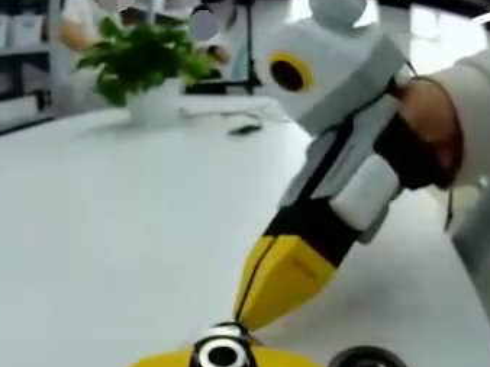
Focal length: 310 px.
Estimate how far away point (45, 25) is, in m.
1.909
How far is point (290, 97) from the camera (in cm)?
17.6
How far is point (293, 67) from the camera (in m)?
0.157
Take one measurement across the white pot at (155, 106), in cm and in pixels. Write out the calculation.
Actual size ~ 14.2 cm
Edges: (130, 114), (180, 98)
Apparent size = sqrt((180 - 130)**2 + (114 - 98)**2) = 52 px
